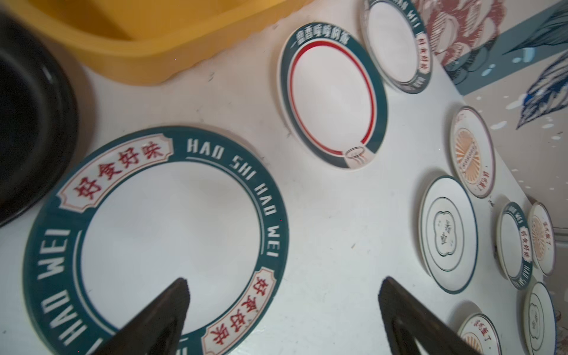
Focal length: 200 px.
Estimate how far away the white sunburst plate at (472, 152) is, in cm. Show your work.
Actual size ≈ 17.9 cm
Opposite edges: (464, 106), (479, 197)
Size in the image = √((479 - 464)² + (197 - 106)²) = 92 px
Distance = focal length × actual size / size in the image = 200 × 17.9 / 92 = 38.9 cm
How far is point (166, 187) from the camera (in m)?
0.173
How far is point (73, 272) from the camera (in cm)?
13.7
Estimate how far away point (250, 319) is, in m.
0.179
